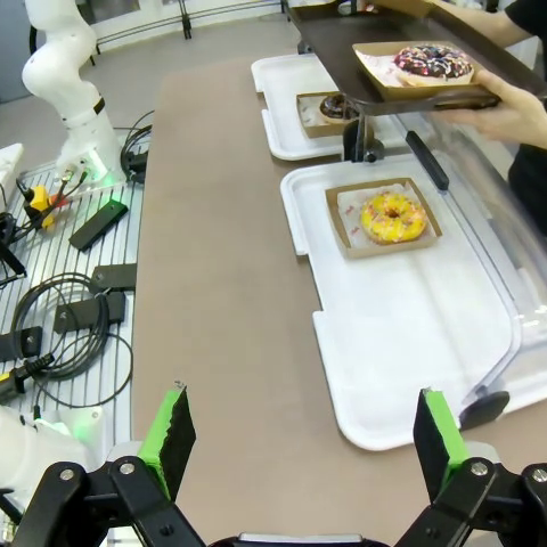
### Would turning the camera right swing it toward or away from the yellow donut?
Toward

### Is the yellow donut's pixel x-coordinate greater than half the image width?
Yes

